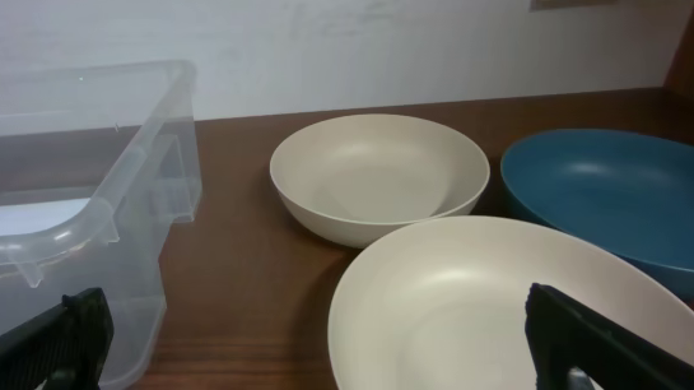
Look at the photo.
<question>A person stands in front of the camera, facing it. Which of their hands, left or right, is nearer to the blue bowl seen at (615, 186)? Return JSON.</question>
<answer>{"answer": "left"}</answer>
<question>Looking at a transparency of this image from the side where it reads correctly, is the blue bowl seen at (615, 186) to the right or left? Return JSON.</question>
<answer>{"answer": "right"}</answer>
